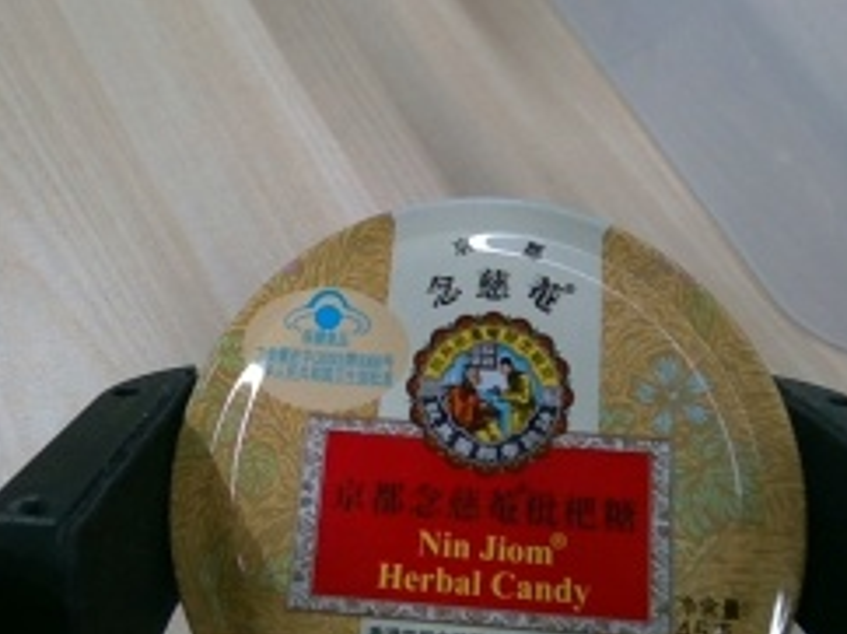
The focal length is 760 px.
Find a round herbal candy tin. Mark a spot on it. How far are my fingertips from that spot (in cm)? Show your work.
Where the fingertips would meet: at (453, 415), depth: about 11.2 cm
Round herbal candy tin: at (491, 478), depth: about 7.7 cm
Ahead = object depth - fingertip depth = 7.7 - 11.2 = -3.5 cm
Right of the fingertips: about 0.1 cm
Down from the fingertips: about 0.4 cm
Total distance = sqrt(ahead^2 + right^2 + down^2) = sqrt((-3.5)^2 + 0.1^2 + 0.4^2) = 3.5 cm
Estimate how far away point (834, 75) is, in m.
0.177
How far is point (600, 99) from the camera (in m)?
0.175
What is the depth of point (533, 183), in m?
0.169
